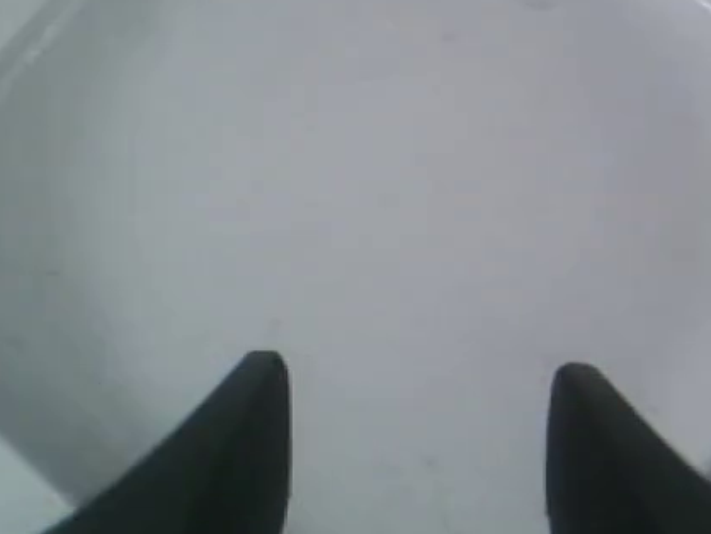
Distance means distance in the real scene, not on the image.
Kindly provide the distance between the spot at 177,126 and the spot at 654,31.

roughly 16.2 centimetres

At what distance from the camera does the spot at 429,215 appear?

Around 26.9 centimetres.

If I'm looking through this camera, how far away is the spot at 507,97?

Approximately 26.9 centimetres.

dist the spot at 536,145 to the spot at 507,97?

That's roughly 1.9 centimetres.

